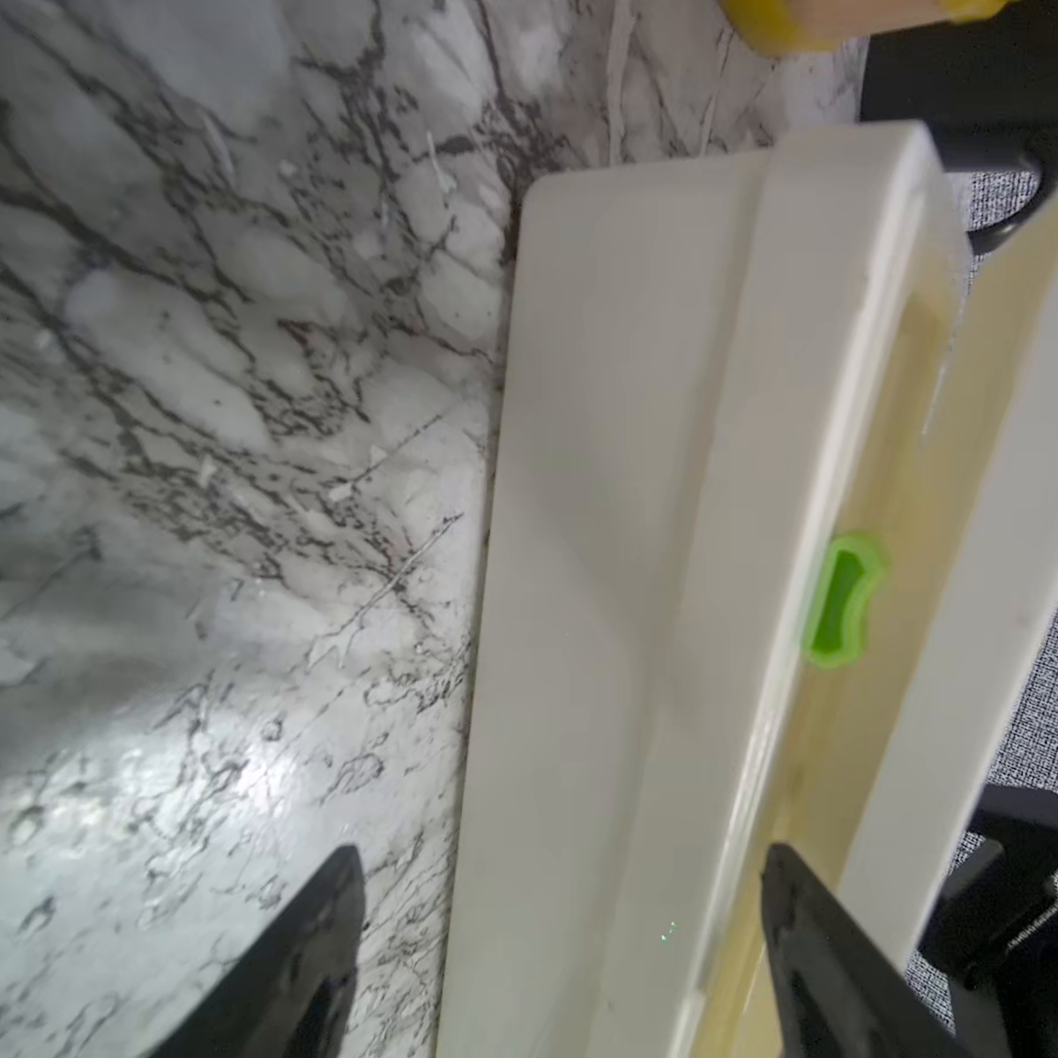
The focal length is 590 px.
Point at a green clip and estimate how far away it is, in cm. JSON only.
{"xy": [853, 570], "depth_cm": 10.2}
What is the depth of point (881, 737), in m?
0.104
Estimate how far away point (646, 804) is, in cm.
11.8
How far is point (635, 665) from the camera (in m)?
0.117
